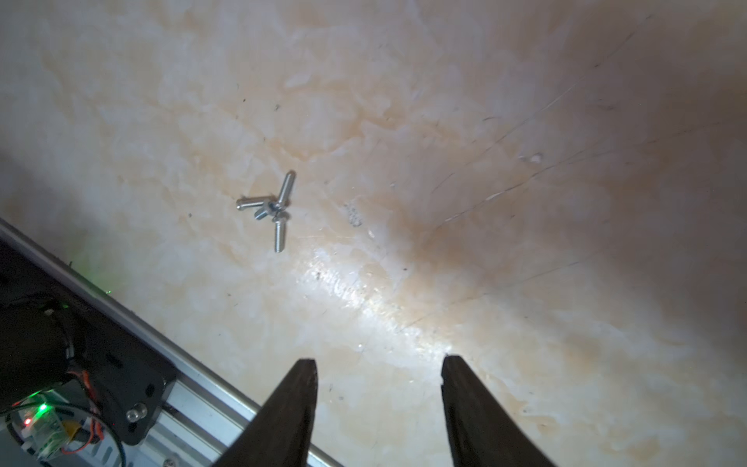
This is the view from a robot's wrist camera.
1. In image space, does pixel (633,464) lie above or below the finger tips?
below
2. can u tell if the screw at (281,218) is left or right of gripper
left
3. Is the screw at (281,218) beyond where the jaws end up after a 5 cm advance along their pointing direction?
yes
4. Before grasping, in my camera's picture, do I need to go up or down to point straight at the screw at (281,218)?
up
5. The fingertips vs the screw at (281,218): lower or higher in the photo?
lower
